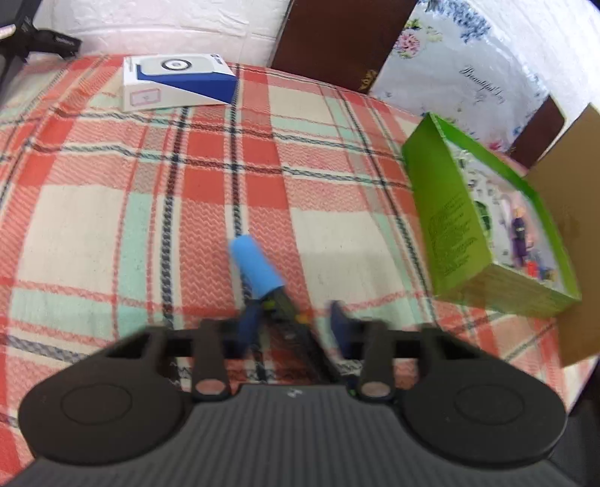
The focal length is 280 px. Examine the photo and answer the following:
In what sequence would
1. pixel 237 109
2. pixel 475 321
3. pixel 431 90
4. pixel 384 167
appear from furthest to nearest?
pixel 431 90 > pixel 384 167 > pixel 237 109 > pixel 475 321

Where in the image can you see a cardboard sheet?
[570,225]

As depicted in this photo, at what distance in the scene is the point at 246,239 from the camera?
6.48 inches

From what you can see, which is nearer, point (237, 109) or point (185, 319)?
point (185, 319)

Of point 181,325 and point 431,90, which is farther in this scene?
point 431,90

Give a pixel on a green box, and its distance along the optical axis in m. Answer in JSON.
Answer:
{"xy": [446, 217], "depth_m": 0.216}

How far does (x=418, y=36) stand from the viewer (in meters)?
0.314

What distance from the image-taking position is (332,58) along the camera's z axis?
35.1cm

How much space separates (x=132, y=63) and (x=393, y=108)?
1.263ft

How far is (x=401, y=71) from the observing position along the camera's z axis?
37.4cm

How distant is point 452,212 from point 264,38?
34.2cm

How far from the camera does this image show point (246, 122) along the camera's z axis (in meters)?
0.251

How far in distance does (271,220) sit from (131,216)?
0.318ft

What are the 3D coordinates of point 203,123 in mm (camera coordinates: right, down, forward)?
(-81, -108, 232)

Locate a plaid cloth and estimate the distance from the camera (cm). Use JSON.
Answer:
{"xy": [149, 210], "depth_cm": 16.8}

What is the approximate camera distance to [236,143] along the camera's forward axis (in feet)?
0.753

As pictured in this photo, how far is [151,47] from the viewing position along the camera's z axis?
29.5cm

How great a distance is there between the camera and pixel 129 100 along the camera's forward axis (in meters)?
0.198

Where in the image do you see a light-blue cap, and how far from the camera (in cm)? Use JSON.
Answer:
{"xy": [257, 268], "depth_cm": 15.3}

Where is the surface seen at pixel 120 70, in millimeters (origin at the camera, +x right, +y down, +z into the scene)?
(-206, -205, 243)

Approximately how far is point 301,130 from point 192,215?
6.06 inches
